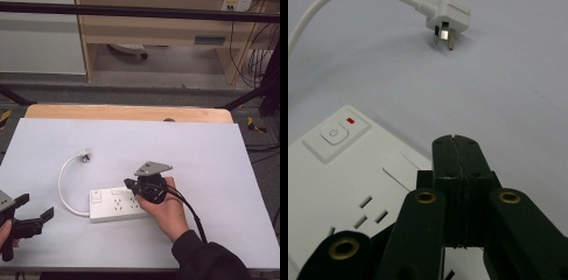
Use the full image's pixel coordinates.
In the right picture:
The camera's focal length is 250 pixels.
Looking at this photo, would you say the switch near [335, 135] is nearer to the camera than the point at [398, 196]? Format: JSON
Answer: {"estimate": false}
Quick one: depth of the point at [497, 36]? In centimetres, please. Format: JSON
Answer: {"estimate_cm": 26.4}
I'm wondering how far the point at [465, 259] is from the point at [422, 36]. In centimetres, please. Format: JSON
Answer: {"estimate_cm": 23.3}
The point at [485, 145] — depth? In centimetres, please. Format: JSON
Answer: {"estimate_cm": 18.2}
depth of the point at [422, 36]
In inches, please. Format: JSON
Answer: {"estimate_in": 10.8}
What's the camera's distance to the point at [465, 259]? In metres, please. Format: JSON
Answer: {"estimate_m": 0.110}
